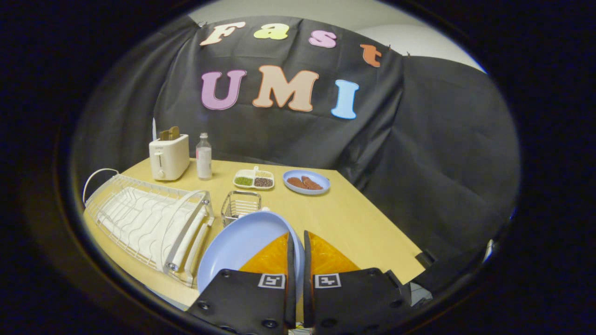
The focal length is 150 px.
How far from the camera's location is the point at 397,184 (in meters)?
0.890

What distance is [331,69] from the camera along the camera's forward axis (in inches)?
28.97

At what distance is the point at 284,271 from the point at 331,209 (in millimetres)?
449

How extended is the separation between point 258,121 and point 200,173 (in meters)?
0.483

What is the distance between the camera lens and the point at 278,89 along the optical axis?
749mm

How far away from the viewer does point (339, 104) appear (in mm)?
828

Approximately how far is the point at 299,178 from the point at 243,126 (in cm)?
48.2

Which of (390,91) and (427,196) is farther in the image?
(390,91)

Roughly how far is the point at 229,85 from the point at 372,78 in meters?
0.945

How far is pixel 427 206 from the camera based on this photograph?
67.0 centimetres

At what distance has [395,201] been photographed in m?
0.888

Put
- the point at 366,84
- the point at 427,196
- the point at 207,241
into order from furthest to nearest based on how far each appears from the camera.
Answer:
the point at 366,84, the point at 427,196, the point at 207,241

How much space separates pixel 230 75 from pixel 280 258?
3.347ft

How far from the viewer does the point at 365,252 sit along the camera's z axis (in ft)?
1.052

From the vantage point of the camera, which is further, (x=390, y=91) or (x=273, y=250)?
(x=390, y=91)

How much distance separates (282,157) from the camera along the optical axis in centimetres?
90.8

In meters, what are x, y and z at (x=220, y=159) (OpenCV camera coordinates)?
(-0.495, -0.097, 0.856)

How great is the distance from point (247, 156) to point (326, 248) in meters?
0.862

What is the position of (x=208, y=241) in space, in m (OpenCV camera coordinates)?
(-0.210, 0.178, 0.267)

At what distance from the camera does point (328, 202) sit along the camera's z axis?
543mm

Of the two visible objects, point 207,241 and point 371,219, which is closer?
point 207,241

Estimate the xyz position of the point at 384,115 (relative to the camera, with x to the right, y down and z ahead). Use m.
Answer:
(0.589, -0.465, 0.881)

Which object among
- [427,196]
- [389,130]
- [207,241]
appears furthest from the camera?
[389,130]
